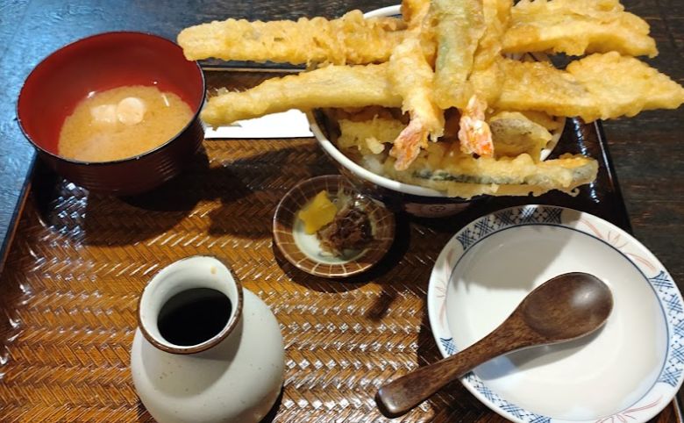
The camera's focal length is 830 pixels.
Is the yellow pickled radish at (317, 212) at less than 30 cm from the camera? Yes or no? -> no
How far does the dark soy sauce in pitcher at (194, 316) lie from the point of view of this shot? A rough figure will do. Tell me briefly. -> 42 cm, roughly.
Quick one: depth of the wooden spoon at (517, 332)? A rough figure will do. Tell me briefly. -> Around 46 cm.
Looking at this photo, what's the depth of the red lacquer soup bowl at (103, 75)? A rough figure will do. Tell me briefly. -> Somewhere near 59 cm.
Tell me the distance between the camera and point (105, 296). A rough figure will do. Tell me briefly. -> Roughly 51 cm.
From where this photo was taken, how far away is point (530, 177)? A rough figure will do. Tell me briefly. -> Roughly 44 cm from the viewpoint.
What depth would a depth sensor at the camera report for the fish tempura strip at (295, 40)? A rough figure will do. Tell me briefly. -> Roughly 47 cm from the viewpoint.
